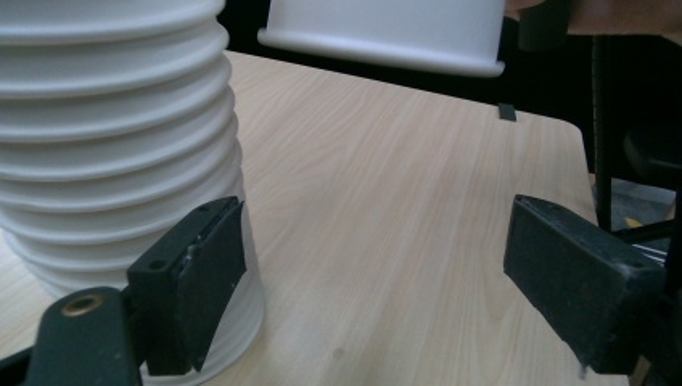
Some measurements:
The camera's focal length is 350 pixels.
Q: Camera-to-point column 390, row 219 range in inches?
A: around 11.1 inches
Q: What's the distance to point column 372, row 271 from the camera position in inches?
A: around 9.5 inches
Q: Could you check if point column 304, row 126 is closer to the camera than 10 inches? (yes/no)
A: no
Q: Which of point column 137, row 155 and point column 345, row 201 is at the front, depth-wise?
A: point column 137, row 155
